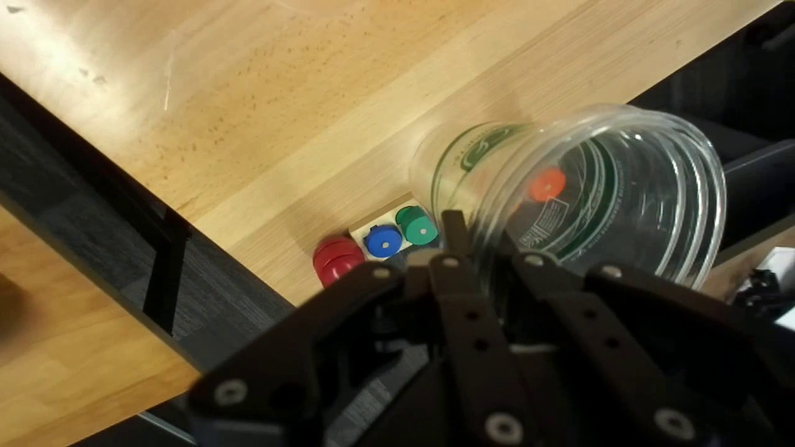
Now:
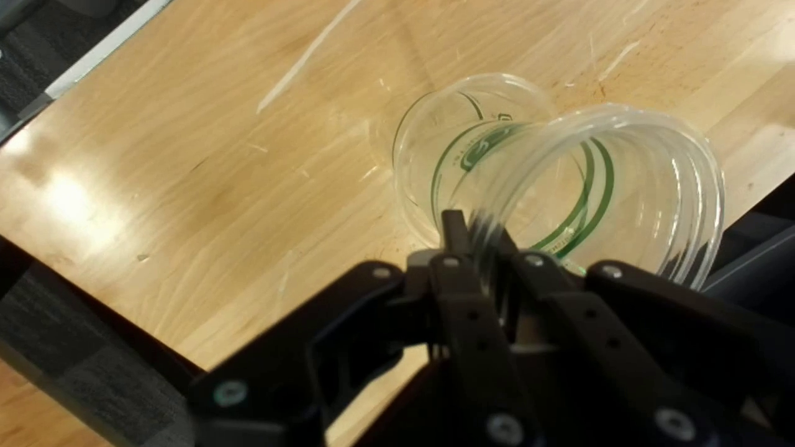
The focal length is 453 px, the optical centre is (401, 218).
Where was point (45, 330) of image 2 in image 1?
[17, 171]
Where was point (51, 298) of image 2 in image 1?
[21, 139]
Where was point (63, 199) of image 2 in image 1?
out of view
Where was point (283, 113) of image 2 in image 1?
out of view
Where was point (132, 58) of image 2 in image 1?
out of view
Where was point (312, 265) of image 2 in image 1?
[198, 51]
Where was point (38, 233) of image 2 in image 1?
out of view
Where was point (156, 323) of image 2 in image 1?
[39, 88]
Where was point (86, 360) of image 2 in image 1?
[60, 205]
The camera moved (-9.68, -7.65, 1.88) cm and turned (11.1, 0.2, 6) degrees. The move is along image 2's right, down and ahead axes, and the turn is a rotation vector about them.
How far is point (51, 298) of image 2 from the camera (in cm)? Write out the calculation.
Match in image 1: (21, 139)
Lens distortion: small
With the camera's turn undone = (21, 139) rotated by (-11.1, -0.2, -6) degrees = (19, 267)
Disparity in x = 19 - 51 = -32 px
Pixels from centre = 19 - 401 = -382 px
Depth = (focal length · move right - pixels from centre · move ahead) / disparity = (453 · (-9.68) - (-382) · 1.88) / (-32) = (-4385.04 - (-718.16)) / (-32) = -3666.88 / (-32) = 114.6 cm
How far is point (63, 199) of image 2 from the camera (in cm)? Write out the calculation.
Match in image 1: out of view, so can't triangulate
Estimated depth ≈ 27.3 cm
